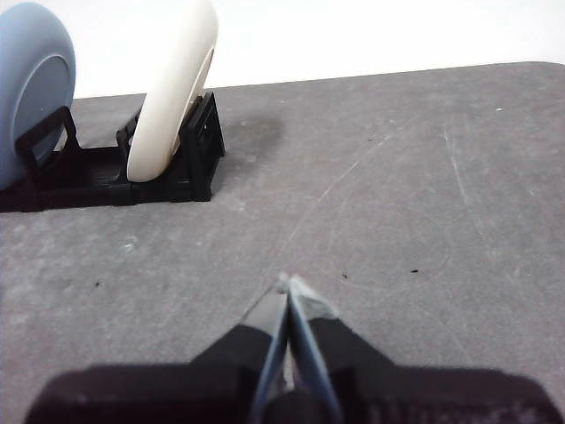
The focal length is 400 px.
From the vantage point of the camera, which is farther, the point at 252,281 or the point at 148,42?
the point at 148,42

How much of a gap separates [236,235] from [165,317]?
0.334ft

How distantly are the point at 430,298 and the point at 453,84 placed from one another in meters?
0.484

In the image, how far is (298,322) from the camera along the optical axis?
10.1 centimetres

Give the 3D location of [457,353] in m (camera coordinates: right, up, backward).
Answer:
(0.105, -0.085, -0.241)

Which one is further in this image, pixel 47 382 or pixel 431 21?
pixel 431 21

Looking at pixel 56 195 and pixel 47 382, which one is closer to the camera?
pixel 47 382

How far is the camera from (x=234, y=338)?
0.294ft

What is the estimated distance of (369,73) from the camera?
0.743 m

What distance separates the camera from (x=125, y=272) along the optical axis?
0.334 meters

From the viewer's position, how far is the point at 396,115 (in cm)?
56.2

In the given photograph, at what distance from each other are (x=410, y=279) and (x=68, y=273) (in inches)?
10.88

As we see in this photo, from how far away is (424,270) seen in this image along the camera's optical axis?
0.301 metres

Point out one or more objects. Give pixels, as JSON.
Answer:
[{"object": "rack", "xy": [123, 172]}]

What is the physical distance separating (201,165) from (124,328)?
17.4 centimetres

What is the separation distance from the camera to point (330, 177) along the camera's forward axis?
43.5cm

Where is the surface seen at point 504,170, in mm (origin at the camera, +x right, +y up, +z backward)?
(228, 43, -410)

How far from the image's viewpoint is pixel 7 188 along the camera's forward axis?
1.394ft
